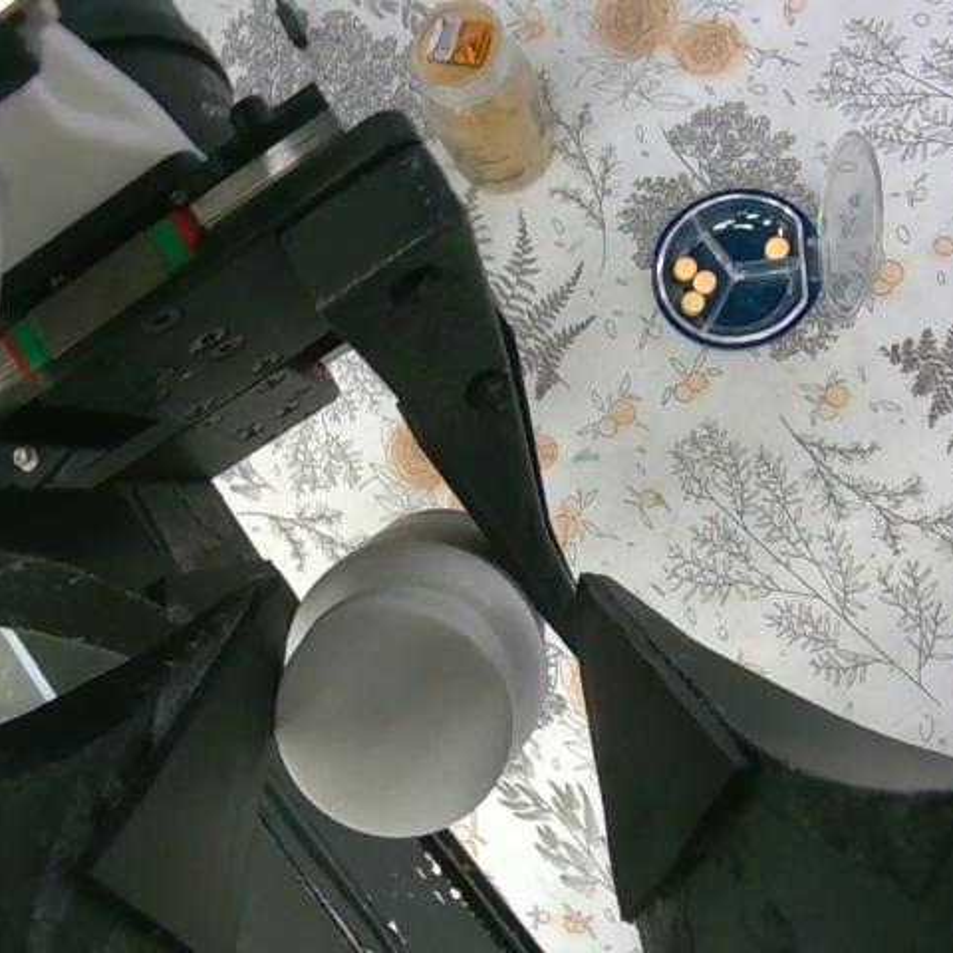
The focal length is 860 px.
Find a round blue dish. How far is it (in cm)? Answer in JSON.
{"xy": [777, 298], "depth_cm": 38.4}
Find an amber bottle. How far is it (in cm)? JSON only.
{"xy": [483, 90], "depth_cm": 35.3}
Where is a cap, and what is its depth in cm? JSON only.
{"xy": [409, 695], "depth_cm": 13.7}
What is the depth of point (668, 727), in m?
0.091
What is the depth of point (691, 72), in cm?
41.5
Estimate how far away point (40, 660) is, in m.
0.488
